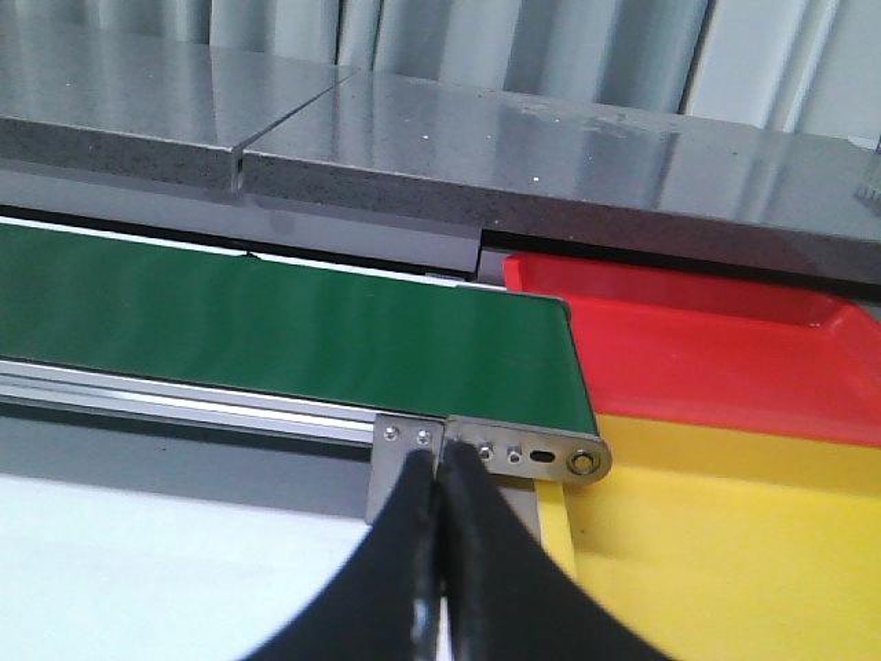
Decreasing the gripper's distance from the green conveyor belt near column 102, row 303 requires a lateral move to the left.
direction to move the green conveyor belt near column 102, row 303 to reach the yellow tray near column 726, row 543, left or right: right
